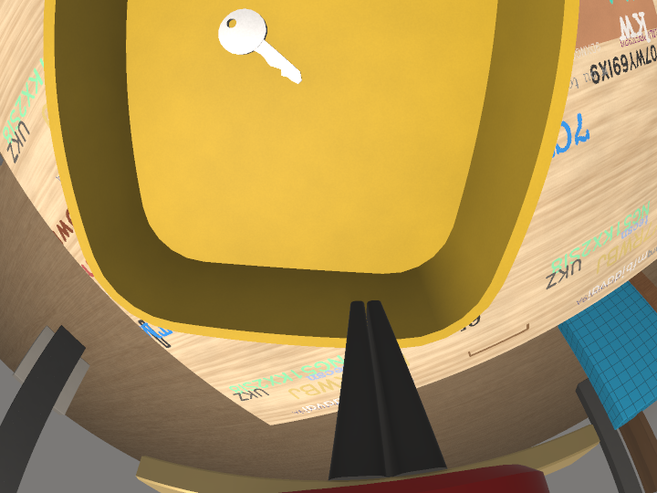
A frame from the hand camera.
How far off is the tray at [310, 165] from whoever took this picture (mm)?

127

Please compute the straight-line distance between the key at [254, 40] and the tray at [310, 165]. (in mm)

58

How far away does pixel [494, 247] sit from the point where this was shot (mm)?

105

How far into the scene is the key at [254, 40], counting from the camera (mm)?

95

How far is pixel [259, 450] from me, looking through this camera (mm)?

2177

